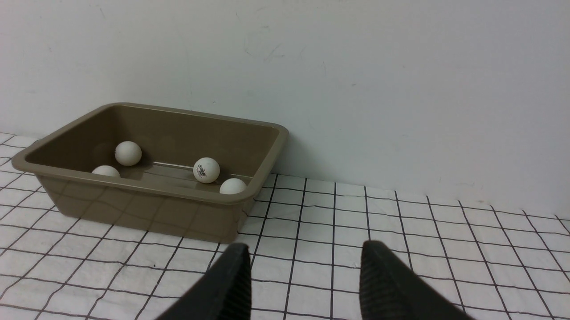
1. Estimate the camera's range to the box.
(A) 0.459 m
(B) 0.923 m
(A)
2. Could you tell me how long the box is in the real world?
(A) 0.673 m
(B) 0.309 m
(B)
